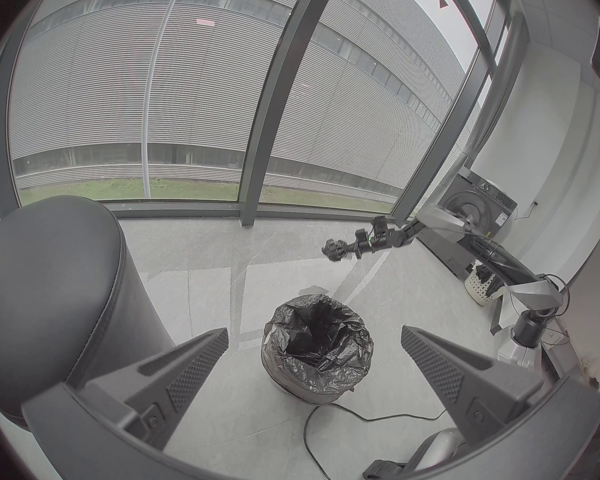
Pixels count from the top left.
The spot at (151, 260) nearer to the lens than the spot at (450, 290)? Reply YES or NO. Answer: YES
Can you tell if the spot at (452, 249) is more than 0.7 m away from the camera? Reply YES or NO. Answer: YES
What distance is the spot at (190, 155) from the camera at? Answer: The estimated depth of the spot at (190, 155) from the camera is 0.734 m.
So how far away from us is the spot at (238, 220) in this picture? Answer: From the lens, the spot at (238, 220) is about 0.968 m away.
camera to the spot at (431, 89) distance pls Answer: The camera is separated from the spot at (431, 89) by 0.863 m.
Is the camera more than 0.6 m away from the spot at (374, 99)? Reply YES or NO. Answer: YES
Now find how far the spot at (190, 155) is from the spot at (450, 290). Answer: The estimated distance from the spot at (190, 155) to the spot at (450, 290) is 1.840 m.
